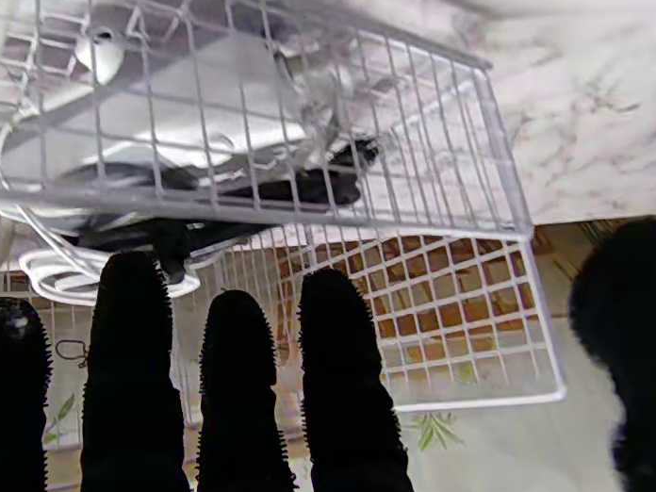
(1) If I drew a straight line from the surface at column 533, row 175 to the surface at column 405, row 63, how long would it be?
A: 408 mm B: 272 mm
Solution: B
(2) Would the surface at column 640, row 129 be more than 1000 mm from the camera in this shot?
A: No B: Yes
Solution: A
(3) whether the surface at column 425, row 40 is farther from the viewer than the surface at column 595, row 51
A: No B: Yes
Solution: A
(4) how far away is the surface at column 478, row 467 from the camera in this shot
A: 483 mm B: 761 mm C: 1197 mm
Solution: B
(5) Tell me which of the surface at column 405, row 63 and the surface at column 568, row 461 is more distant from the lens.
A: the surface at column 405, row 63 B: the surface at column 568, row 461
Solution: B
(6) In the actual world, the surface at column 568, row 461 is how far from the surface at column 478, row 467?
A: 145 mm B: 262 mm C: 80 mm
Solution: A
